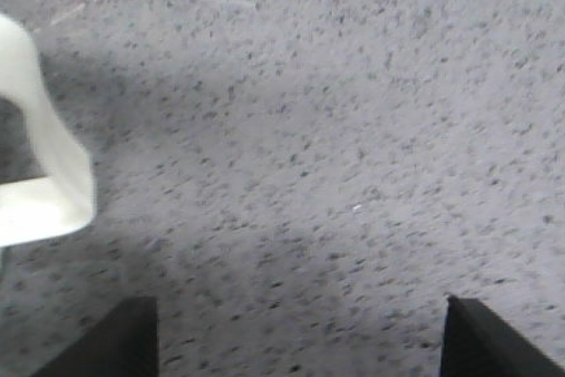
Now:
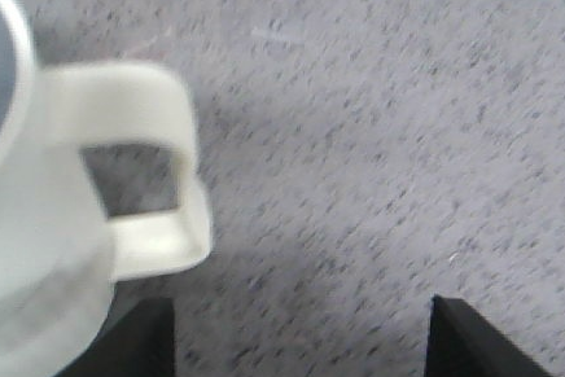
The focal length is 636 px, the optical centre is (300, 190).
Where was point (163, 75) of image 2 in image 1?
[4, 20]
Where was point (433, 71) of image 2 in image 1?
[344, 26]
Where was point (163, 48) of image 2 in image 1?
[56, 5]
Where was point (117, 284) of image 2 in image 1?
[2, 257]
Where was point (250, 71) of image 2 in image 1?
[150, 29]
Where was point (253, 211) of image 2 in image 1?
[150, 175]
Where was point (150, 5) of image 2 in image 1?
out of view
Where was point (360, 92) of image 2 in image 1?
[267, 49]
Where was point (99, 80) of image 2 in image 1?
out of view
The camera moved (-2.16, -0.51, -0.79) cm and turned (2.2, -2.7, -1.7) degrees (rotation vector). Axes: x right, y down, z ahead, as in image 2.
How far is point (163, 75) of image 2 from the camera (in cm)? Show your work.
Same point in image 1: (4, 20)
Lens distortion: small
Corrected for the turn = (4, 20) rotated by (-2.2, 2.7, 1.7) degrees = (47, 41)
Shift in x = 47 - 163 = -116 px
Pixels from centre = 47 - 300 = -253 px
Depth = (focal length × move right - pixels from centre × move ahead) / shift = (636 × (-2.16) - (-253) × (-0.79)) / (-116) = (-1373.76 - 199.87) / (-116) = -1573.63 / (-116) = 13.6 cm
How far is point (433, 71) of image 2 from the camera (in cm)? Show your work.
Same point in image 1: (344, 26)
Lens distortion: small
Corrected for the turn = (344, 26) rotated by (-2.2, 2.7, 1.7) degrees = (378, 53)
Shift in x = 378 - 433 = -55 px
Pixels from centre = 378 - 300 = 78 px
Depth = (focal length × move right - pixels from centre × move ahead) / shift = (636 × (-2.16) - 78 × (-0.79)) / (-55) = (-1373.76 - (-61.62)) / (-55) = -1312.14 / (-55) = 23.9 cm
